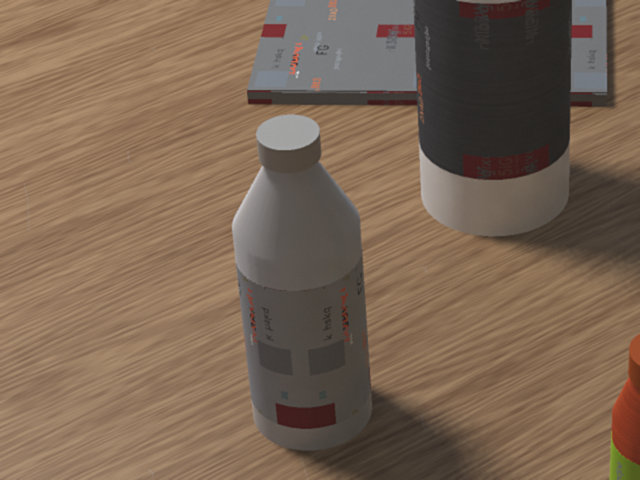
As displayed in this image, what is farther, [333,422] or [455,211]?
[455,211]

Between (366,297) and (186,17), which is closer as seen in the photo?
(366,297)

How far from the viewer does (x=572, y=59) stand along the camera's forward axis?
1261mm

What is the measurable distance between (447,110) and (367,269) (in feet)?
0.34

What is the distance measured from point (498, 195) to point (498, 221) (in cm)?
1.8

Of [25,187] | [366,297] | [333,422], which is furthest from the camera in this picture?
[25,187]

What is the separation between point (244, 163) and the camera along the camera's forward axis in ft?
3.97

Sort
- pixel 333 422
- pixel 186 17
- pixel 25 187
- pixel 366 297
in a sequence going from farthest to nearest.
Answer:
1. pixel 186 17
2. pixel 25 187
3. pixel 366 297
4. pixel 333 422

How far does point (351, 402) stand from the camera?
99.0 centimetres

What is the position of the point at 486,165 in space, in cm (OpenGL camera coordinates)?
(9.4, 4.2, -110.4)

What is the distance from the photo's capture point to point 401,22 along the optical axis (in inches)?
51.67

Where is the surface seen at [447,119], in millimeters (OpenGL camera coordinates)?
(72, 68, -1096)

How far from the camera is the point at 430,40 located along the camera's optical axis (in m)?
1.07

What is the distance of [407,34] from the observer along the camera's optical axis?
1.30 m

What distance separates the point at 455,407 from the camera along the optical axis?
1.02 meters

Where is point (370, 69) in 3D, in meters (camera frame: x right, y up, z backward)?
(0.033, 0.111, -1.267)

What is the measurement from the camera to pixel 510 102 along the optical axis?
1.08 metres

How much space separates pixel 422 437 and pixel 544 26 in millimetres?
235

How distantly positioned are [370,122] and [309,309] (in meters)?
0.32

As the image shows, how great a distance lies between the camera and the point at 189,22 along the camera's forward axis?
135.1 centimetres

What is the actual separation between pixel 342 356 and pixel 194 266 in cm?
18.5

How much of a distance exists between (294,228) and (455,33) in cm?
19.2

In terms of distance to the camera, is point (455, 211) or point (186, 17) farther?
point (186, 17)
